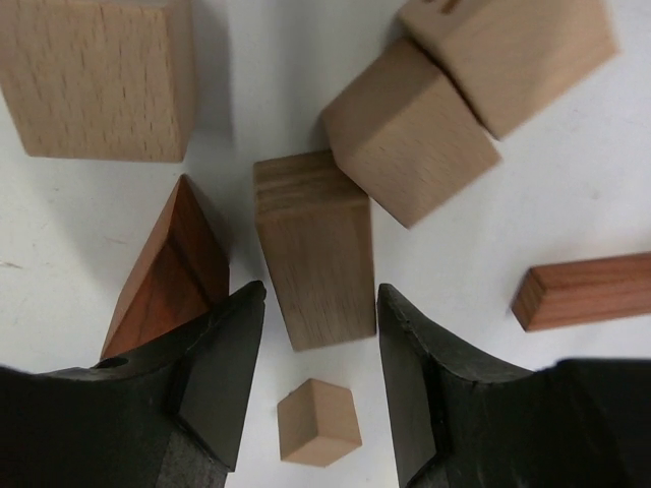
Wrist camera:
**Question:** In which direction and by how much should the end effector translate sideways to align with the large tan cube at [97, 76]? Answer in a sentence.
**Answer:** The sideways correction needed to align the end effector with the large tan cube at [97, 76] is 0.04 meters to the left.

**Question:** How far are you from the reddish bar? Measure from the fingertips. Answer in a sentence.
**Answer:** The distance separating the reddish bar from the fingertips is 0.11 meters.

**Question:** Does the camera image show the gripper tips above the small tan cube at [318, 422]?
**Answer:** Yes.

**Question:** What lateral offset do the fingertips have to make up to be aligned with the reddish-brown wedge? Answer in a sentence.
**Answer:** Compared with the fingertips, the reddish-brown wedge sits off to the side by 0.04 meters to the left.

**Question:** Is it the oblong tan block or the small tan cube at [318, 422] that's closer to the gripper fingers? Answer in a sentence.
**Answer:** The jaws are nearer to one of the oblong tan block and the small tan cube at [318, 422], namely the oblong tan block.

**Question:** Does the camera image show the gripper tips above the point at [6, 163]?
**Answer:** No.

